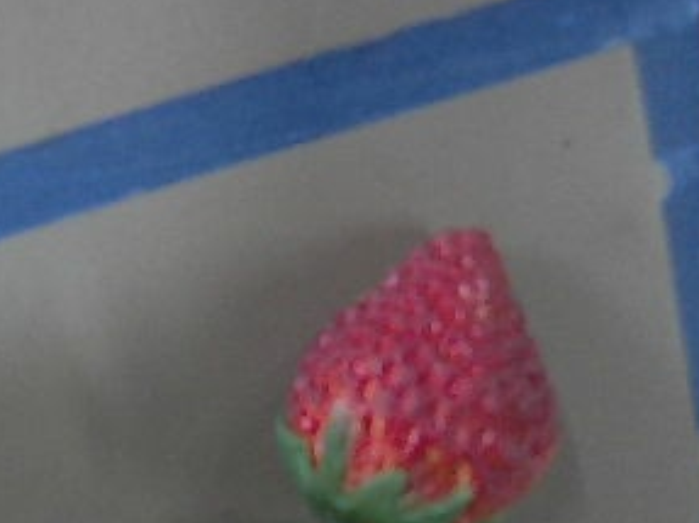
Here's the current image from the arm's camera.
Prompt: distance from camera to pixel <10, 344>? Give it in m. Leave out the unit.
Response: 0.137

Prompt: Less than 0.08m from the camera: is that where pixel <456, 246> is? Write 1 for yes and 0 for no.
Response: 0

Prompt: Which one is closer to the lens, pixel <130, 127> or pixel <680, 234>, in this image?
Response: pixel <130, 127>

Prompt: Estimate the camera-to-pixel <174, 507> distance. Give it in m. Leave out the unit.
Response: 0.146

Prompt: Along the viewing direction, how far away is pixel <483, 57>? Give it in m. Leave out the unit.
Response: 0.145

